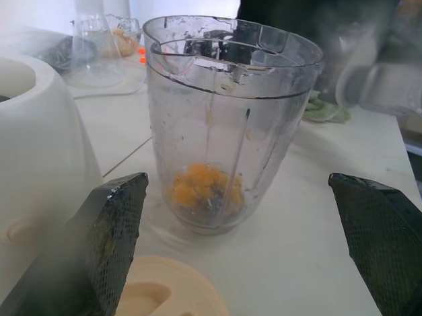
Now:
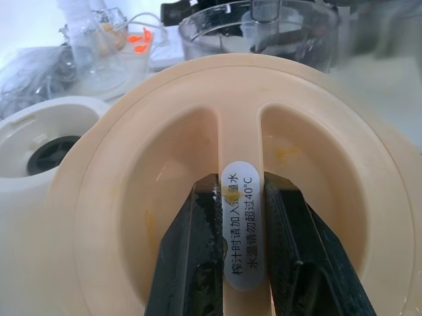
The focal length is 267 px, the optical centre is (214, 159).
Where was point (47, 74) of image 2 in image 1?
[40, 54]
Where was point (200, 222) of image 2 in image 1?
on the gripper
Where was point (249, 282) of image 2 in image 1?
out of view
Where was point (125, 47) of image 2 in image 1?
[132, 56]
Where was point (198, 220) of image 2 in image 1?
on the gripper
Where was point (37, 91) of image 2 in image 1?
hidden
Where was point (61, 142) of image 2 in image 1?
out of view
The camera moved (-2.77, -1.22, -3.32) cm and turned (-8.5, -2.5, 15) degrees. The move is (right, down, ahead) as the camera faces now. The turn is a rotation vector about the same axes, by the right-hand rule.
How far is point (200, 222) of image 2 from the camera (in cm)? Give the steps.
In image 1: it moves with the camera, so can't triangulate
Estimated depth ≈ 7.0 cm
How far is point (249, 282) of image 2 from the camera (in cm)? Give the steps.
In image 1: out of view, so can't triangulate
Estimated depth ≈ 7.7 cm
